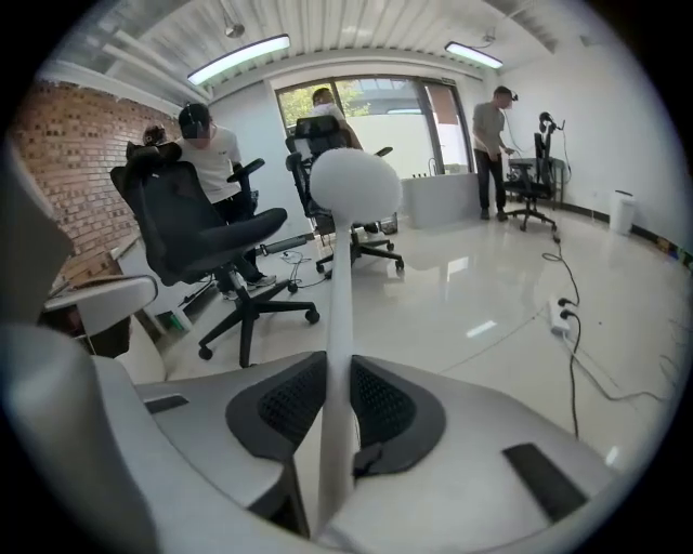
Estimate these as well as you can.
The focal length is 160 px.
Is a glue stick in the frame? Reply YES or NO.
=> NO
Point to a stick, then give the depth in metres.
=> column 338, row 325, 0.1 meters
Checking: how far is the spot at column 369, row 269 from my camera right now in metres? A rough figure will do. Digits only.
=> 1.1
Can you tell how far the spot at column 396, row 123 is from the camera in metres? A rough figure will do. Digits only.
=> 2.2
